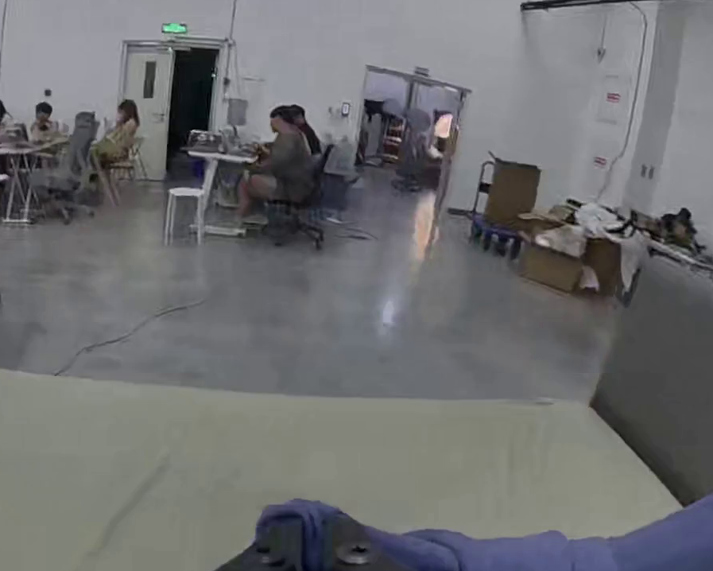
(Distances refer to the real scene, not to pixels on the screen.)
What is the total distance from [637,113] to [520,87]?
1.996m

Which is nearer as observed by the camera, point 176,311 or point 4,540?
point 4,540

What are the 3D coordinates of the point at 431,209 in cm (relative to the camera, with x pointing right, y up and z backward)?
(120.8, 122.4, -719.7)

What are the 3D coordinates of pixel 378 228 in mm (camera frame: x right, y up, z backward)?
(272, 685, -5429)

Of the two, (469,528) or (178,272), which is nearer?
(469,528)

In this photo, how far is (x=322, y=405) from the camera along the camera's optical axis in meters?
1.071

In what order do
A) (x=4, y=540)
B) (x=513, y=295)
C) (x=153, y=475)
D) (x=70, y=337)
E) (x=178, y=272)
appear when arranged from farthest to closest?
(x=513, y=295)
(x=178, y=272)
(x=70, y=337)
(x=153, y=475)
(x=4, y=540)

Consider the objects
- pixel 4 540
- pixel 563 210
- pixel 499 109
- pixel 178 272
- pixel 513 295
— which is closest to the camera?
pixel 4 540

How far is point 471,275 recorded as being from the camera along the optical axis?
4412 millimetres

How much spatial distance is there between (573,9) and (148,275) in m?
8.025

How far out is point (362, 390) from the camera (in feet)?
6.934

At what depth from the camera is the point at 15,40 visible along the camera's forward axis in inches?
185.84

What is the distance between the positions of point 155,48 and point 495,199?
5.009 meters

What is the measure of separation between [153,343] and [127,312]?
0.410 meters

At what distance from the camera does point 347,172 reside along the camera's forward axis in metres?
5.990

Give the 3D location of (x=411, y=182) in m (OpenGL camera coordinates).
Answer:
(0.918, 1.701, -7.367)

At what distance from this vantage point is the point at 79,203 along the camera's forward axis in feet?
13.670

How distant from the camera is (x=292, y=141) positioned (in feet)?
12.378

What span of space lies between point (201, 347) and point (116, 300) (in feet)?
2.488

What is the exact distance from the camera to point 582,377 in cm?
272.3

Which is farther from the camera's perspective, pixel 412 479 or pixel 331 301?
pixel 331 301

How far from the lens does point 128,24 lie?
518.2 cm

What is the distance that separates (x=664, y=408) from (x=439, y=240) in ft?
14.887
